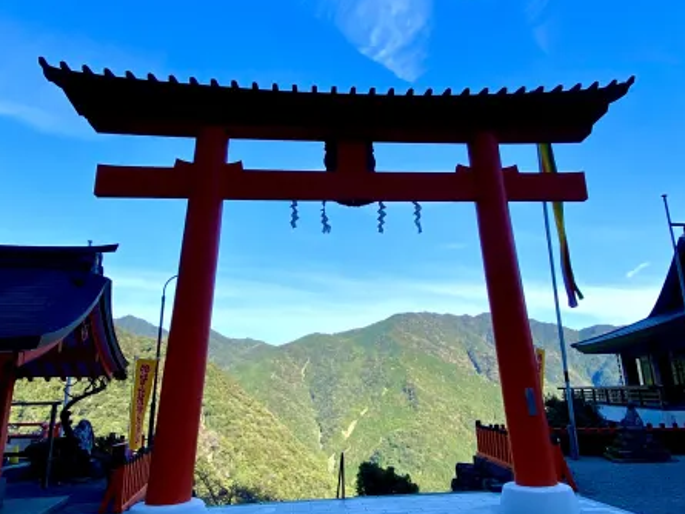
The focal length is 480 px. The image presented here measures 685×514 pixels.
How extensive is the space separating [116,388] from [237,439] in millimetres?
10991

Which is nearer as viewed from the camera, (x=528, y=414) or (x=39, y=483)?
(x=528, y=414)

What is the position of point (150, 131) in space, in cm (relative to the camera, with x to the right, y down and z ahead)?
(-353, -236, 896)

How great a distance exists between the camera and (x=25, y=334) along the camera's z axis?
7139mm

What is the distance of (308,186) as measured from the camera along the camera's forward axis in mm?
8715

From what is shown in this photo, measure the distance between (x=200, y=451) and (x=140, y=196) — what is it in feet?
111

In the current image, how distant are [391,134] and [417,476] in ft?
215

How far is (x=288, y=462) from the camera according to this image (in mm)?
42312

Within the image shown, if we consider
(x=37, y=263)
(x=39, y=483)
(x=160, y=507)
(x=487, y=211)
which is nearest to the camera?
(x=160, y=507)

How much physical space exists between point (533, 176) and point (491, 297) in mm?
2553

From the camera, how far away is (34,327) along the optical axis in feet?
24.8

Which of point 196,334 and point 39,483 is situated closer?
point 196,334

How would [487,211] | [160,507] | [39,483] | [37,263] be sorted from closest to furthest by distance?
[160,507] < [487,211] < [37,263] < [39,483]

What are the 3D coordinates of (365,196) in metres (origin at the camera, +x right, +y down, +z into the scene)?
(0.45, -1.15, 8.81)

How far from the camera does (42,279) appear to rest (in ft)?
32.3

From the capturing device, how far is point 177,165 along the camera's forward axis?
8.55 metres

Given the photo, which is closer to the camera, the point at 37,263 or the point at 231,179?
the point at 231,179

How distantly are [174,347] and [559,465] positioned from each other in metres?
7.57

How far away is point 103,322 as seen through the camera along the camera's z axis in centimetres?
1066

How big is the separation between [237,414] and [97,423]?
12.0 m

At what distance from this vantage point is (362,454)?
76.2 metres

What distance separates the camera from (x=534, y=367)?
7985 millimetres

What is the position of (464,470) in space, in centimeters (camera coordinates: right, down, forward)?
(327, 560, 1315)
